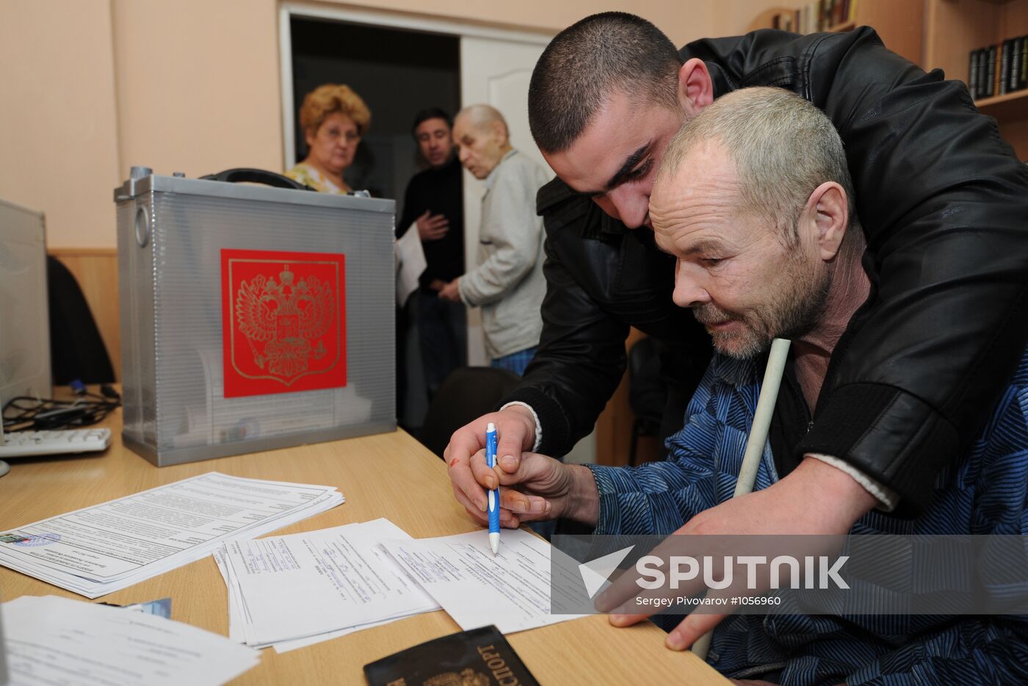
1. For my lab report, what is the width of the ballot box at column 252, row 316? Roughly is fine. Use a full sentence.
The real width of the ballot box at column 252, row 316 is roughly 0.45 metres.
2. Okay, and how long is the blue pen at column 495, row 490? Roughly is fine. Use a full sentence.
The estimate for the length of the blue pen at column 495, row 490 is 0.14 metres.
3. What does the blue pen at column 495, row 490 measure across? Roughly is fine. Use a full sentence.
The width across the blue pen at column 495, row 490 works out to 0.01 metres.
